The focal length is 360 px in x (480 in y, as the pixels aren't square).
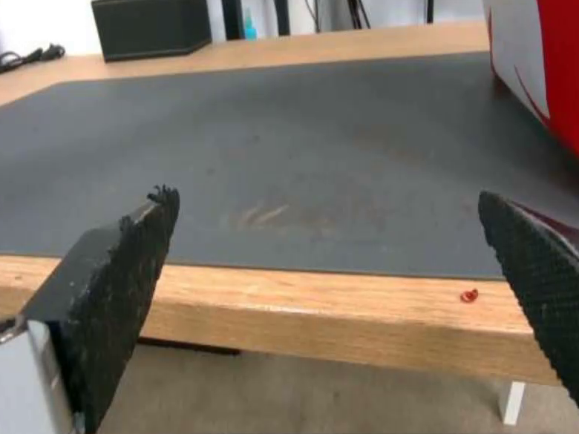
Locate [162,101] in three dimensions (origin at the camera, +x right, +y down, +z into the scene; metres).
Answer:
(-0.168, -0.115, 0.479)

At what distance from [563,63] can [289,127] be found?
0.218 m

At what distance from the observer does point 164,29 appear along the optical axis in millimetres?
724

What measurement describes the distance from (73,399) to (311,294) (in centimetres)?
12.7

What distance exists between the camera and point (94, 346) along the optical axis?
80 mm

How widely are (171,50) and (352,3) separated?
2.201 metres

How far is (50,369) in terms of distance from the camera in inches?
2.76

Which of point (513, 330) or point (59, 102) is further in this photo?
point (59, 102)

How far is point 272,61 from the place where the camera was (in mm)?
590

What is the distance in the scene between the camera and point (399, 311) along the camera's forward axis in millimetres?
176

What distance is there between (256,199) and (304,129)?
10.6 cm

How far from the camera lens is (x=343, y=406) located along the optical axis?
1043 mm

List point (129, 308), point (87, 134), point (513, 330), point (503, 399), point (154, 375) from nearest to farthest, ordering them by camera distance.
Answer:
1. point (129, 308)
2. point (513, 330)
3. point (87, 134)
4. point (503, 399)
5. point (154, 375)

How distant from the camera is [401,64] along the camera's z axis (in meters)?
0.482

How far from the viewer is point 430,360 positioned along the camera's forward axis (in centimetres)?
18.1

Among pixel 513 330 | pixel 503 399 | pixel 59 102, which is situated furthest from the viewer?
pixel 503 399

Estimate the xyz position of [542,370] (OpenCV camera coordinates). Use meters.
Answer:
(0.120, 0.055, 0.168)

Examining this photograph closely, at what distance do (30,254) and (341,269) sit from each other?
20.5 centimetres

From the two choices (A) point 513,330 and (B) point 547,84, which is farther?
(B) point 547,84

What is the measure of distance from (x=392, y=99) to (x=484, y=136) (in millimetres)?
112

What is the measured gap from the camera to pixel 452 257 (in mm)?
193

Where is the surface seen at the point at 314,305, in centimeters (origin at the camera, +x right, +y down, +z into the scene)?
(1.3, 3.4, 18.6)

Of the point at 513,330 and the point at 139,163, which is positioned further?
the point at 139,163
